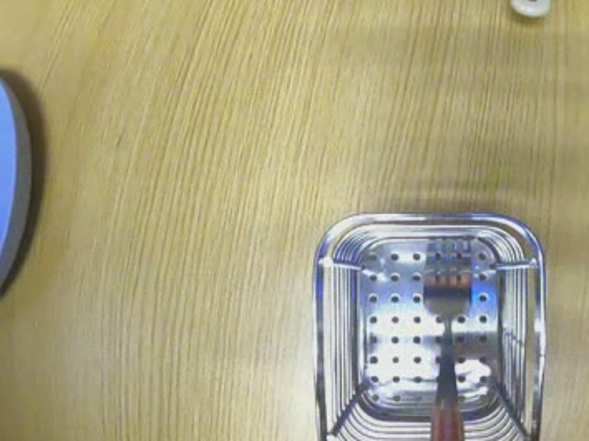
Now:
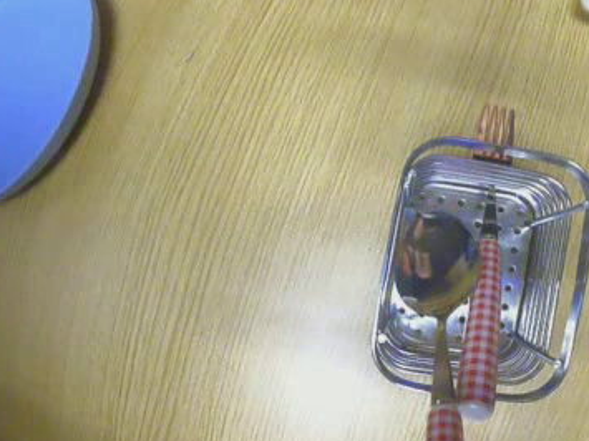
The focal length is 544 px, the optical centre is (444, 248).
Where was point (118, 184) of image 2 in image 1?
[78, 278]
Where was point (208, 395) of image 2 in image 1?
out of view
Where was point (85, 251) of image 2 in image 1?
[63, 348]
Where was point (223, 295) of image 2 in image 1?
[201, 378]
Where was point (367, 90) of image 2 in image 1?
[300, 142]
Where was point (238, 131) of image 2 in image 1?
[179, 208]
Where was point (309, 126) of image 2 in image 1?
[249, 192]
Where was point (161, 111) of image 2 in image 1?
[103, 198]
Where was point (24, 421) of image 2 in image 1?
out of view
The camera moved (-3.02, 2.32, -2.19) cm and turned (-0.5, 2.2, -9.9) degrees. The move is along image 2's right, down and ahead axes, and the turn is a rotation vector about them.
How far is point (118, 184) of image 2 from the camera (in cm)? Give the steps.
In image 1: (78, 278)
Lens distortion: too large to triangulate
Depth ≈ 27.8 cm
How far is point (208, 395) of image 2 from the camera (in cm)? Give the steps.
In image 1: out of view, so can't triangulate
Depth ≈ 27.3 cm
